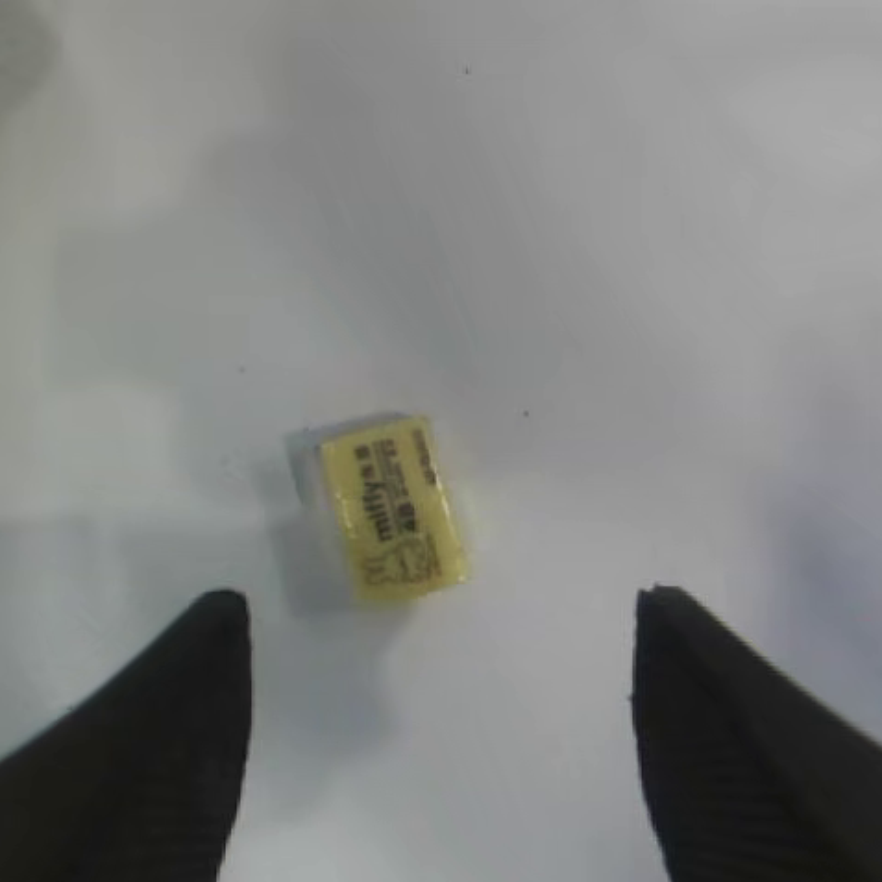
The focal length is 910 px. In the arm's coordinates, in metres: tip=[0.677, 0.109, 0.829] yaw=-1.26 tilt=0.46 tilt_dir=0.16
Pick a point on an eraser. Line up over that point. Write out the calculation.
Eraser: pixel (383, 513)
Going straight down, the gripper lands at: (419, 602)
Error right in the image ≈ -0.007 m
Error up in the image ≈ 0.018 m
Image right, in the arm's axes = (cos(yaw), sin(yaw)) = (cos(-1.26), sin(-1.26)) = (0.306, -0.952)
Image up, in the arm's axes = (-sin(yaw), cos(yaw)) = (0.952, 0.306)
Move = error right · image right + error up · image up = -0.007 · (0.306, -0.952) + 0.018 · (0.952, 0.306) = (0.015, 0.012) m
Goal = tip + move = (0.677, 0.109) + (0.015, 0.012) = (0.692, 0.121) m
Length of the move = √(0.015² + 0.012²) = 0.019 m
Already lined up (within 0.02 m)? 0.019 < 0.02, so yes
